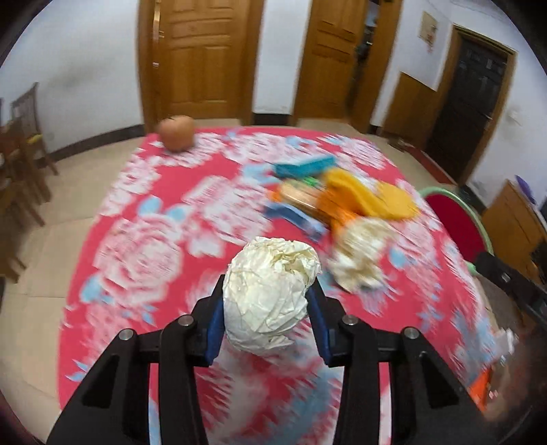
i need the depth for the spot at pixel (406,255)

approximately 23.5 centimeters

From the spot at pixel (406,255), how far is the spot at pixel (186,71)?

approximately 205.5 centimeters

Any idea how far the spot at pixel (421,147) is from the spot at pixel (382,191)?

approximately 293.2 centimeters

